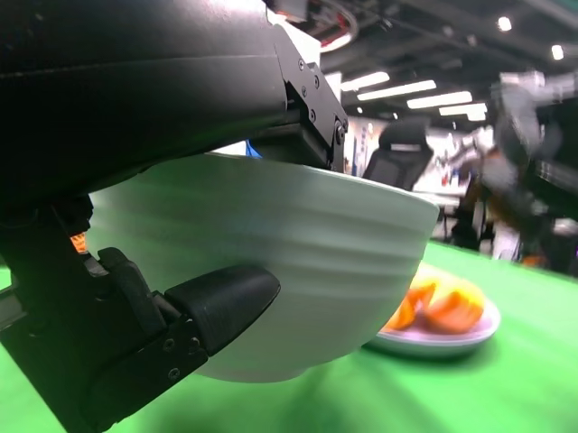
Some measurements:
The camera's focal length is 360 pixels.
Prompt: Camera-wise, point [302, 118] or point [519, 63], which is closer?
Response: Point [302, 118].

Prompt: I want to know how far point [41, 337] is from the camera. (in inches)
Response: 2.4 inches.

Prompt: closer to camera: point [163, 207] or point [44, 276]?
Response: Point [44, 276].

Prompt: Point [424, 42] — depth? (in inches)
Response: 182.4 inches.

